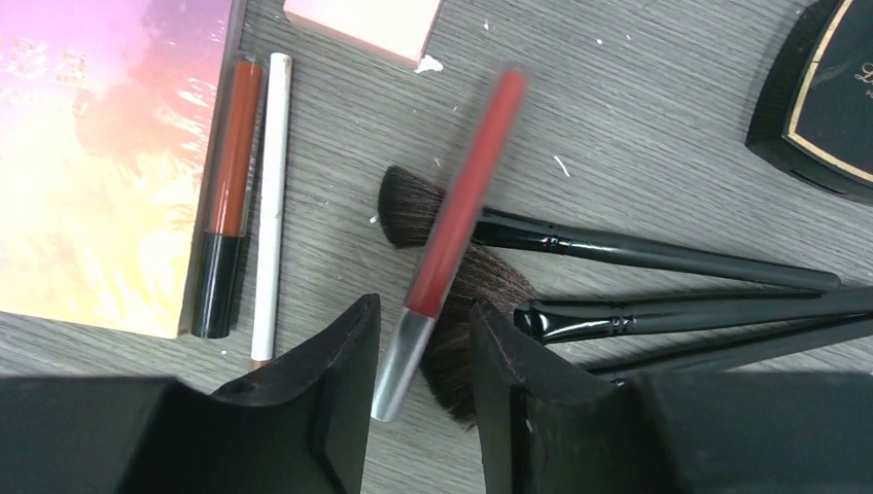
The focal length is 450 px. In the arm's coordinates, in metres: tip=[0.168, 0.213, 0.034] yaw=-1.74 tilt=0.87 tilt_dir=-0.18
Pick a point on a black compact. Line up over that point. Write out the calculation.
Black compact: pixel (810, 129)
Spot straight below the gripper: (421, 304)
Offset right in the image: about 0.141 m
Offset up in the image: about 0.064 m
Image right, in the arm's axes = (cos(yaw), sin(yaw)) = (cos(-1.74), sin(-1.74)) = (-0.168, -0.986)
Image up, in the arm's axes = (-sin(yaw), cos(yaw)) = (0.986, -0.168)
Move = offset right * image right + offset up * image up = 0.141 * (-0.168, -0.986) + 0.064 * (0.986, -0.168) = (0.039, -0.150) m
Target = tip + move = (0.168, 0.213) + (0.039, -0.150) = (0.207, 0.063) m
Length of the move = sqrt(0.039^2 + (-0.150)^2) = 0.155 m
Lined up already (within 0.02 m)? 0.155 >= 0.02, so no
